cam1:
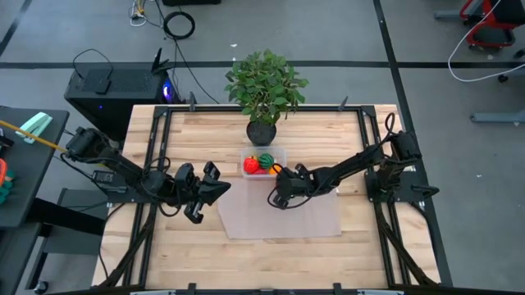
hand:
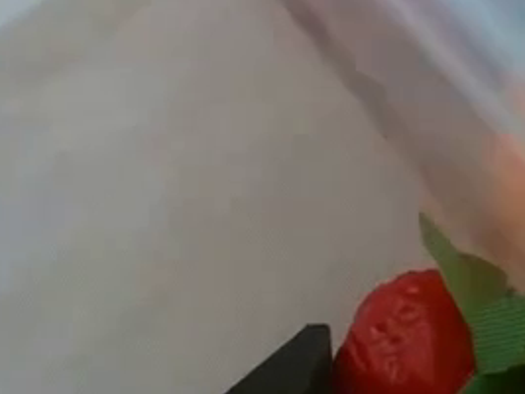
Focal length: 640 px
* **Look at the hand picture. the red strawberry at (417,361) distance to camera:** 0.090 m
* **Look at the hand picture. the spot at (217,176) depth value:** 0.149 m
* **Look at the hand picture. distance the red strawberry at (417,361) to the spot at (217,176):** 0.073 m
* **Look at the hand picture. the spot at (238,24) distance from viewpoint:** 0.164 m
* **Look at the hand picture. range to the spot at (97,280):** 0.146 m
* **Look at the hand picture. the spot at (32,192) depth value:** 0.158 m
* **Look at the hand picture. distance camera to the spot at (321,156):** 0.146 m
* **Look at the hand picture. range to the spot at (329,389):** 0.094 m
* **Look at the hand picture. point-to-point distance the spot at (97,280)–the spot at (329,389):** 0.070 m
